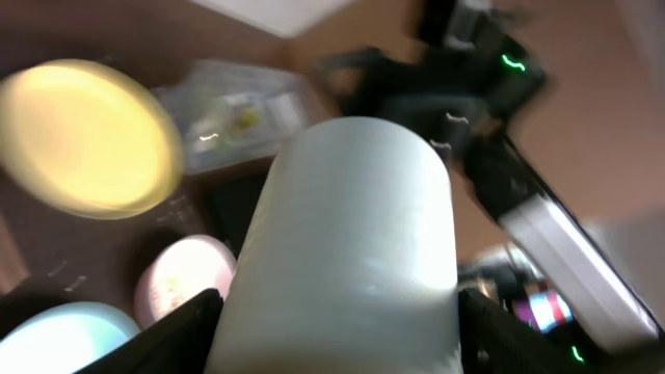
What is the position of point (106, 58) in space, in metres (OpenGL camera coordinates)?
(-0.306, 0.172, -0.447)

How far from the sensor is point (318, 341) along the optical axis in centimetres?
6.7

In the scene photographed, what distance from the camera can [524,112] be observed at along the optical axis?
1.018ft

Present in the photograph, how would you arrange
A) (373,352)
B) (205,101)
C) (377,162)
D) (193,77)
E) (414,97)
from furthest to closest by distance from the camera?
1. (205,101)
2. (193,77)
3. (414,97)
4. (377,162)
5. (373,352)

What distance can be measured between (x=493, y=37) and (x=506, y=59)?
0.094 feet

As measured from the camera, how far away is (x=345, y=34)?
968 mm

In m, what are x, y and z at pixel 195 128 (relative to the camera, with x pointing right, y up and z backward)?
(-0.213, 0.091, -0.516)

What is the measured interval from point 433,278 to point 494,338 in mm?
18

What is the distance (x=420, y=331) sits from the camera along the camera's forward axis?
0.073 metres

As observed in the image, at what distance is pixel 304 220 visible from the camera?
87mm

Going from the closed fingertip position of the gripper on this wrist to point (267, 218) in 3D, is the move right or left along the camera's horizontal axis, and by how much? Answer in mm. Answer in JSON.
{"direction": "left", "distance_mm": 18}

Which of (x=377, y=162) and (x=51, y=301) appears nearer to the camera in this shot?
(x=377, y=162)

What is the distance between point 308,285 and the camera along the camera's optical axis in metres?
0.074

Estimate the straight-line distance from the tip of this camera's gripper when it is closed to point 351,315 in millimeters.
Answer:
27

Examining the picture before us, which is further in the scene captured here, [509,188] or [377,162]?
[509,188]

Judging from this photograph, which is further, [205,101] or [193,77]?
[205,101]

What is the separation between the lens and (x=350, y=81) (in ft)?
0.884

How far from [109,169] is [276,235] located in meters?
0.398

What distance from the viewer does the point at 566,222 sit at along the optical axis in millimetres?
321

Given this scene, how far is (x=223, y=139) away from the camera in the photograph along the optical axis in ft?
1.849

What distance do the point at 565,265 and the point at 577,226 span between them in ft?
0.129

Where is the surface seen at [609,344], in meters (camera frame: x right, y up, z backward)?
(0.276, -0.158, -0.336)

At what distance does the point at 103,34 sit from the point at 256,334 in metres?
0.549

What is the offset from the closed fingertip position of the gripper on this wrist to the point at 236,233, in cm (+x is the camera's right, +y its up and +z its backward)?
(-15.7, -4.0, -44.6)

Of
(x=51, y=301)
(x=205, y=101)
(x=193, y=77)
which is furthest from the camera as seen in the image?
(x=205, y=101)

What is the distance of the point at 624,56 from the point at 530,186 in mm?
641

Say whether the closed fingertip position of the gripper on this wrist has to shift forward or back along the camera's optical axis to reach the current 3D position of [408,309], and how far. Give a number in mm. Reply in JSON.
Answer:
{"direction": "back", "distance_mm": 20}
